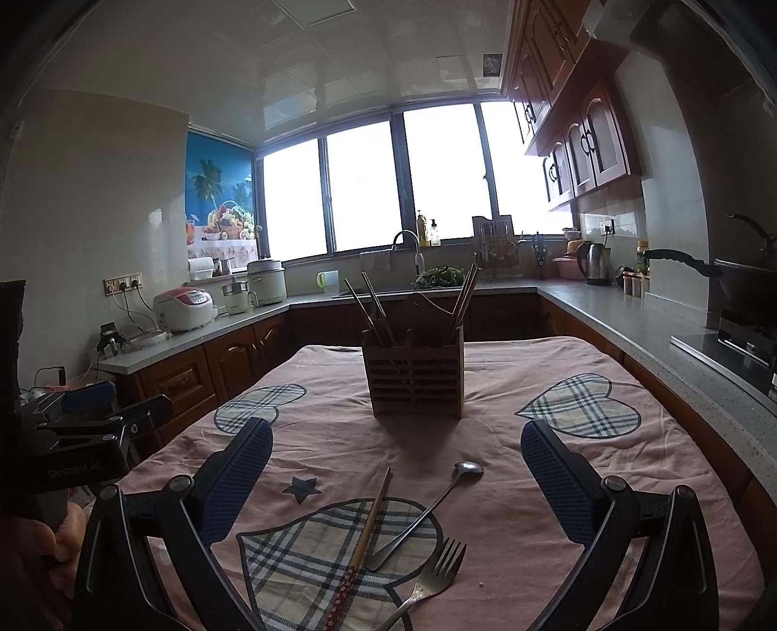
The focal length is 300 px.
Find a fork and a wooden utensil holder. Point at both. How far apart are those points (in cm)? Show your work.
Fork: pixel (438, 572), depth ≈ 18.3 cm
Wooden utensil holder: pixel (416, 380), depth ≈ 43.4 cm
Difference across the image ≈ 12.6 cm
Depth difference = 43.4 − 18.3 = 25.1 cm
Straight-line distance = √(difference across the image² + depth difference²) = √(12.6² + 25.1²) = 28.1 cm
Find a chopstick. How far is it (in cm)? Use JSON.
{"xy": [360, 551], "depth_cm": 21.3}
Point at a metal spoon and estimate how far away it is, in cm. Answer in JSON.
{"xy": [467, 467], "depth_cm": 30.5}
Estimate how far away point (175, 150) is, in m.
1.247
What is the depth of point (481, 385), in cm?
52.5
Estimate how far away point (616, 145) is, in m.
0.677
